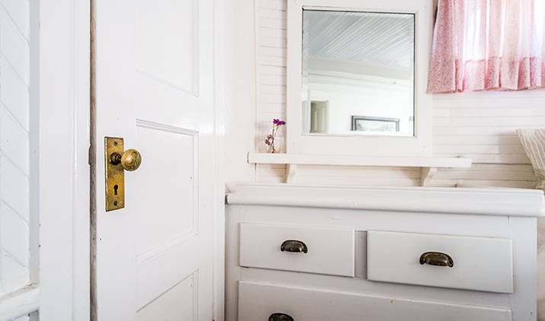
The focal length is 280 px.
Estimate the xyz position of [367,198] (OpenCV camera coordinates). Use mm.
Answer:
(334, 135, 991)

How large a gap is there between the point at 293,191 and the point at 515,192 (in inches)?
28.4

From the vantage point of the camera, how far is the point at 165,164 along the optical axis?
0.74 meters

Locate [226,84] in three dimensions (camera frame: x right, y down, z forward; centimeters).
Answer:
(-19, -32, 117)

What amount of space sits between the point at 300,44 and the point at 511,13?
1.02 m

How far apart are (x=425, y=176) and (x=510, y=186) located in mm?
422

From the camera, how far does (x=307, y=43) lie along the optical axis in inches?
59.8

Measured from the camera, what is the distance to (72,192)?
1.56 feet

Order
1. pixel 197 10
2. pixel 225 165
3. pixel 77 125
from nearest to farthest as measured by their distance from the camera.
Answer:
pixel 77 125
pixel 197 10
pixel 225 165

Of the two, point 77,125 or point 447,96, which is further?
point 447,96

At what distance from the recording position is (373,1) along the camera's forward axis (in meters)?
1.49

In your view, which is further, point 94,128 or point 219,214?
point 219,214

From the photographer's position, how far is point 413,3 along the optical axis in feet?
4.87

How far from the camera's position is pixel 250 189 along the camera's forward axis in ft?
3.54

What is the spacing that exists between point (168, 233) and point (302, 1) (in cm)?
136

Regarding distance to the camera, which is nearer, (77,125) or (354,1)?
(77,125)

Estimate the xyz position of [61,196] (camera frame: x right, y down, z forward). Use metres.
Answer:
(-0.34, 0.06, 0.45)

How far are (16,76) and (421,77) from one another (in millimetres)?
1606

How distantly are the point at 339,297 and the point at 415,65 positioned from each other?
47.8 inches

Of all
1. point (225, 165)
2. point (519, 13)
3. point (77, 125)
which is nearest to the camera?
point (77, 125)

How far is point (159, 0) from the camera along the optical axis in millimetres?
711

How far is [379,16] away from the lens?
151 centimetres

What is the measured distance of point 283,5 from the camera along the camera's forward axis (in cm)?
155
